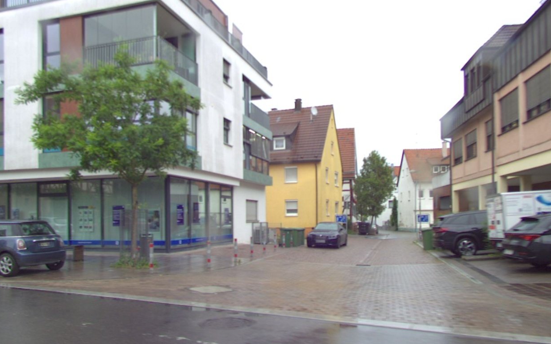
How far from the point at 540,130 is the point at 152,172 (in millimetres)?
14163

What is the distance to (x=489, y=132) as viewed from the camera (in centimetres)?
2512

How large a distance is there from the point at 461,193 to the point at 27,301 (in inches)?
1096

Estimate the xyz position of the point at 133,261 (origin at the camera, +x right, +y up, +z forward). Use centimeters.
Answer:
(-423, -259, 1292)

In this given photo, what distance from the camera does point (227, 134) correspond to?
22.8 m

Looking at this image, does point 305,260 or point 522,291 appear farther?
point 305,260

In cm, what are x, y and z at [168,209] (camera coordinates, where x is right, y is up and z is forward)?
(-427, -146, 1747)

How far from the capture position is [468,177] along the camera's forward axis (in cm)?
2866

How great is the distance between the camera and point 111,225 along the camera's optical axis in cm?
1863

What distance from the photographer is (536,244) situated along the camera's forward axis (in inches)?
428

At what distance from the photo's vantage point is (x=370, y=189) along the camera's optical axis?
157ft

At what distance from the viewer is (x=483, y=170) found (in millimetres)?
25921

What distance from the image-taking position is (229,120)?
2260cm

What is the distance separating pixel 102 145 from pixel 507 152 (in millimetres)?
16571

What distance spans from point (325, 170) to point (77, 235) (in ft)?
76.6

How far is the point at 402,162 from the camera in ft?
206

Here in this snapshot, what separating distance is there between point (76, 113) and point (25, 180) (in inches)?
215

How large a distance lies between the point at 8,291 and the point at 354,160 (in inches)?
1778

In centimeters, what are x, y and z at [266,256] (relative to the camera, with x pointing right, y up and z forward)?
(-40, -353, 1896)

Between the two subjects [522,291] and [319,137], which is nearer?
[522,291]

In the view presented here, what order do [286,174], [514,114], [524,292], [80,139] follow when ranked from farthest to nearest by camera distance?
[286,174] > [514,114] > [80,139] > [524,292]

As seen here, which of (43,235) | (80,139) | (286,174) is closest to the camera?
(43,235)

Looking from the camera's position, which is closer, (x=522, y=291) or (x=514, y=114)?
(x=522, y=291)
